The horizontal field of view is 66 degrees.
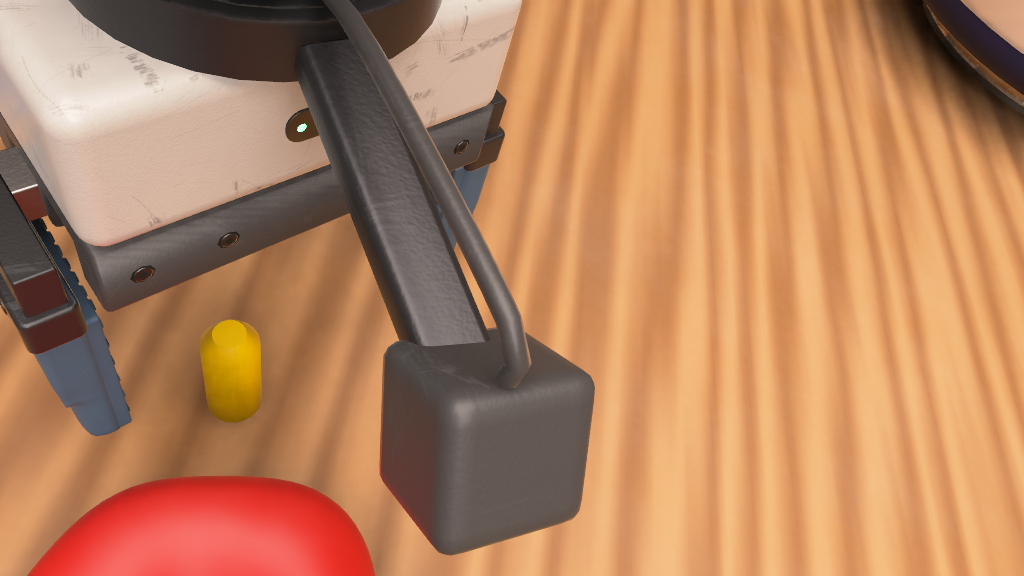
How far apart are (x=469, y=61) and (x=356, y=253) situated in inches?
6.64

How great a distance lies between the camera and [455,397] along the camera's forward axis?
0.324ft

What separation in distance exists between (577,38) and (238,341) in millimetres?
283

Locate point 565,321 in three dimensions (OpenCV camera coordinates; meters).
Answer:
(0.022, 0.014, 0.331)

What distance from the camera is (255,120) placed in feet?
0.462

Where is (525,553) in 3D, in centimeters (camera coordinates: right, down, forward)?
(0.5, 9.1, 27.1)

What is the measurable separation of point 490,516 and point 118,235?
0.086 m

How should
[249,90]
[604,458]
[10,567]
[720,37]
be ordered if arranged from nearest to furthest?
[249,90] → [10,567] → [604,458] → [720,37]

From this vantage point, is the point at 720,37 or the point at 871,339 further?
the point at 720,37

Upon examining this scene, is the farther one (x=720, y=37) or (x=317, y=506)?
(x=720, y=37)

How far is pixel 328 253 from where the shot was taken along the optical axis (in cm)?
32.1

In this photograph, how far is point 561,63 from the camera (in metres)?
0.428

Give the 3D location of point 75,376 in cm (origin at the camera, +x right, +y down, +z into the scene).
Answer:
(-9.7, 2.0, 17.6)

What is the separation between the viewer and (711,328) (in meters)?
0.348

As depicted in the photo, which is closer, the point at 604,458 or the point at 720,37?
the point at 604,458

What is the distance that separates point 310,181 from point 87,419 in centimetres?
8.7

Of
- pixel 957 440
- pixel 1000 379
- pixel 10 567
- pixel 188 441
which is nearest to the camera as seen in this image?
pixel 10 567

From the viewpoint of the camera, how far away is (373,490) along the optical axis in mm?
270

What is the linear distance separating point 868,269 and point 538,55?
0.203 meters

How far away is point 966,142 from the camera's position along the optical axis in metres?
0.480

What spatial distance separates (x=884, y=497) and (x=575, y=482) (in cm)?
25.7

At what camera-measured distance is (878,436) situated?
1.103ft

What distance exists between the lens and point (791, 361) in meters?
0.348
